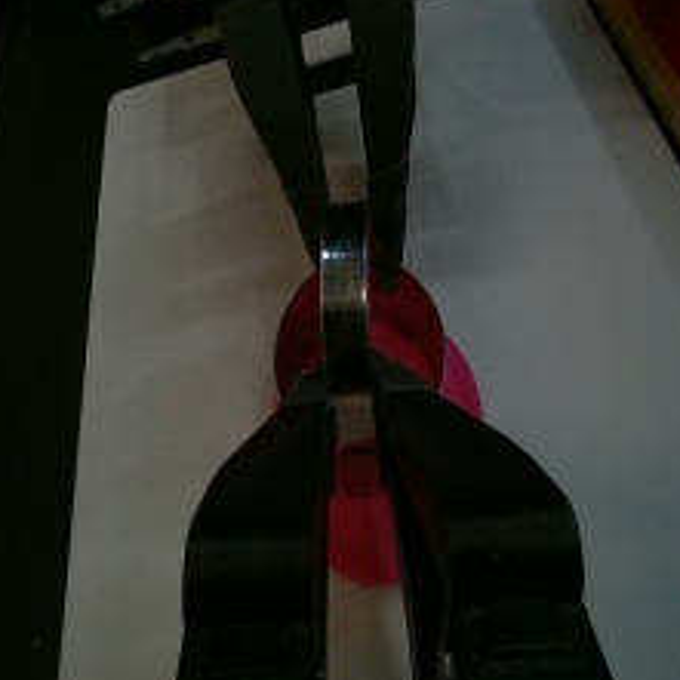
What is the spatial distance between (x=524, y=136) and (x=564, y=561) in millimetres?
203

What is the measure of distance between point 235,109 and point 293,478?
22.5 cm

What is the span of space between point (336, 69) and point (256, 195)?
0.262ft

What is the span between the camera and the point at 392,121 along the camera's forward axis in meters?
0.158

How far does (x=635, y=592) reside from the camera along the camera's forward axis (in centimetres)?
16.5

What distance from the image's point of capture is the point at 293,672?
6.6cm

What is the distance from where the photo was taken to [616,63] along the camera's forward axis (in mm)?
250

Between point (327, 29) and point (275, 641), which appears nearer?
point (275, 641)

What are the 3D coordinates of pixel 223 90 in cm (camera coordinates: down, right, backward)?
(-10.9, -6.8, -27.7)

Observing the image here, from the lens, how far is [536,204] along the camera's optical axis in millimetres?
224

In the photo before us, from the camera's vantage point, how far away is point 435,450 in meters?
0.092

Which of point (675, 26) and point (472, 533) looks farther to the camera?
point (675, 26)

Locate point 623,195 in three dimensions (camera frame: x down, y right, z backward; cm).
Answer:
(-4.9, 12.9, -22.1)

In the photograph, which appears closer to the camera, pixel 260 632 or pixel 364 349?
pixel 260 632

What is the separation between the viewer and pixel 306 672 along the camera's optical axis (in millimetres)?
66

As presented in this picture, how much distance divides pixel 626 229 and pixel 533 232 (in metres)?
0.039

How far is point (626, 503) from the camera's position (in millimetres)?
175

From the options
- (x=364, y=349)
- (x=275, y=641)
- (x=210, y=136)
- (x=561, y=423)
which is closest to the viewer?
(x=275, y=641)

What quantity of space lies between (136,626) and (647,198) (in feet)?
0.834

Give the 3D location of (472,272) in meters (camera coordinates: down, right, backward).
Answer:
(-0.023, 0.059, -0.215)

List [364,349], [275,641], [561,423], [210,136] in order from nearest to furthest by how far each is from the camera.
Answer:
[275,641] → [364,349] → [561,423] → [210,136]

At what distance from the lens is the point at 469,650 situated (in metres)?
0.069

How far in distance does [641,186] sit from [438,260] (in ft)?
0.317
